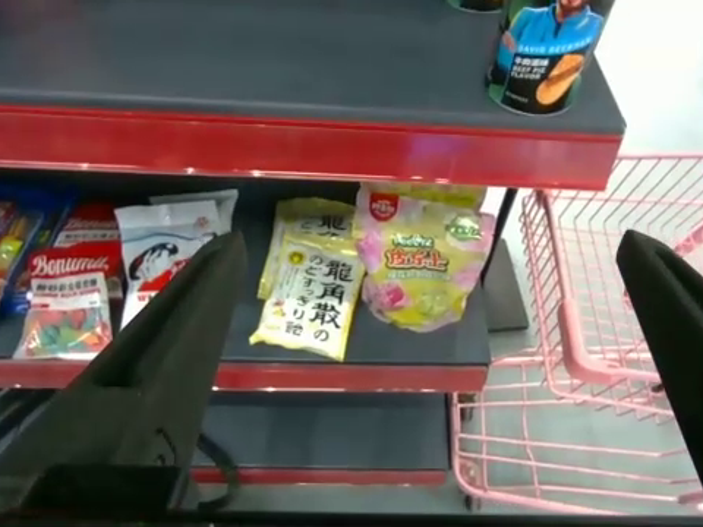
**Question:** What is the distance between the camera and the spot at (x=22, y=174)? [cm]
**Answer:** The spot at (x=22, y=174) lies at roughly 80.0 cm from the camera.

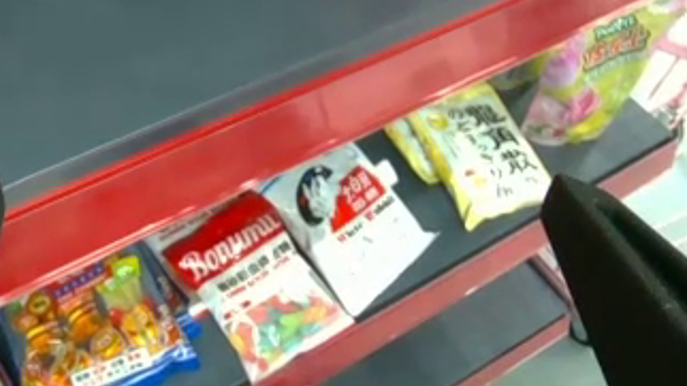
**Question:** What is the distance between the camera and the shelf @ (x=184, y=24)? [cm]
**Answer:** The shelf @ (x=184, y=24) lies at roughly 36.2 cm from the camera.

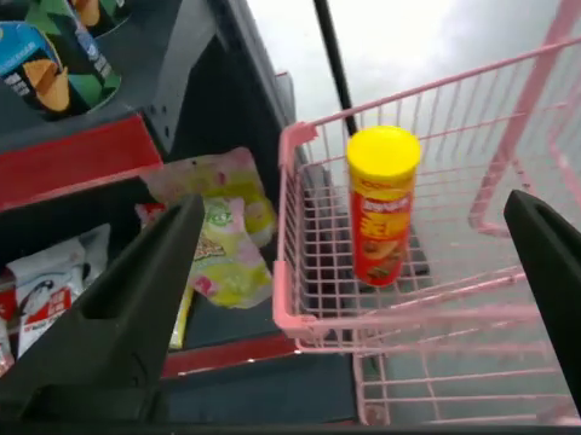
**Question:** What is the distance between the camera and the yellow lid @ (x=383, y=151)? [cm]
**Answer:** The yellow lid @ (x=383, y=151) lies at roughly 35.8 cm from the camera.

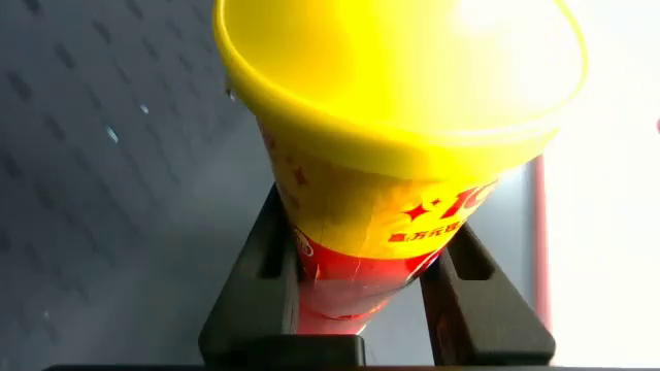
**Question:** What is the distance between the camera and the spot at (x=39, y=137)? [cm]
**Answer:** The spot at (x=39, y=137) lies at roughly 17.6 cm from the camera.

